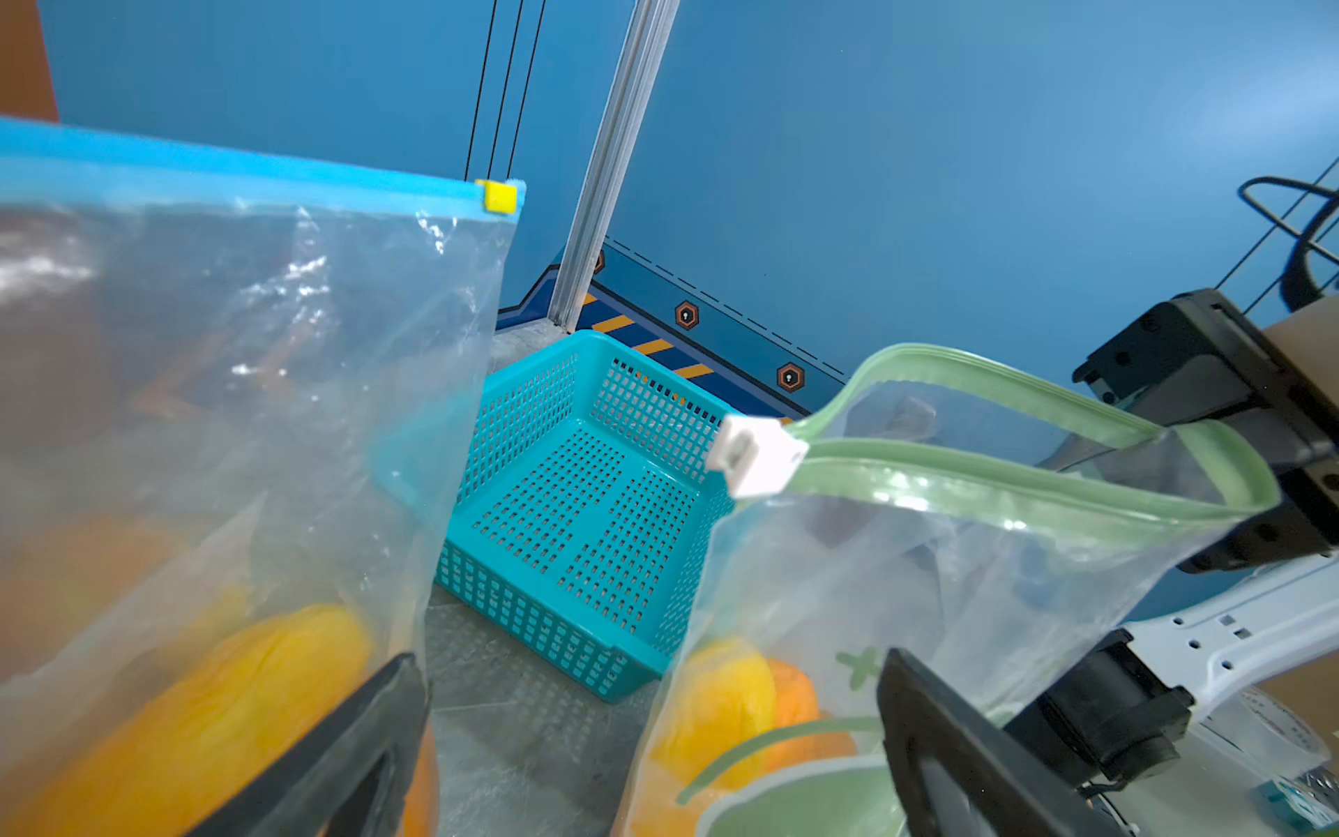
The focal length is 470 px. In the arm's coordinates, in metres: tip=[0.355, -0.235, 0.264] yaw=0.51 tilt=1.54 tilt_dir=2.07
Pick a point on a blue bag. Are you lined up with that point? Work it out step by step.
Blue bag: at (218, 361)
Spot straight below the gripper: (656, 675)
Offset right in the picture ≈ -0.108 m
Offset up in the picture ≈ 0.036 m
Picture right, in the arm's axes = (cos(yaw), sin(yaw)) = (cos(0.51), sin(0.51)) = (0.873, 0.488)
Picture up, in the arm's axes = (-sin(yaw), cos(yaw)) = (-0.488, 0.873)
Move = offset right * picture right + offset up * picture up = -0.108 * (0.873, 0.488) + 0.036 * (-0.488, 0.873) = (-0.112, -0.021) m
Target = tip + move = (0.355, -0.235) + (-0.112, -0.021) = (0.243, -0.256) m
Distance to move = sqrt((-0.112)^2 + (-0.021)^2) = 0.114 m
Lined up (within 0.02 m)? 0.114 >= 0.02, so no
